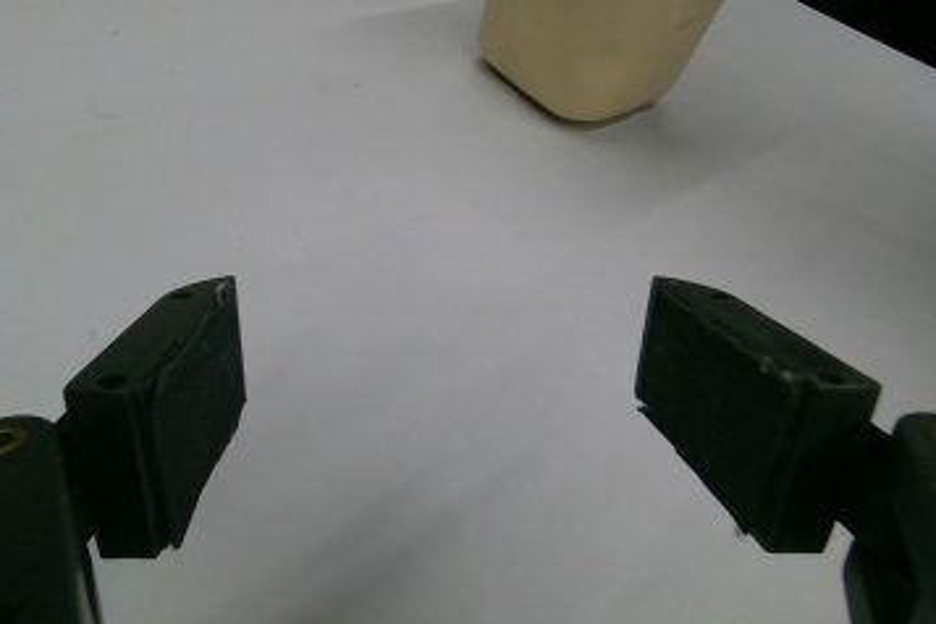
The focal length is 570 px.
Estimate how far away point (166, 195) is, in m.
0.198
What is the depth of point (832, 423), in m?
0.072
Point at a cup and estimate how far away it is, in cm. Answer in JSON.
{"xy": [593, 61], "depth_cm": 24.1}
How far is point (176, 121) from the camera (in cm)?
22.4
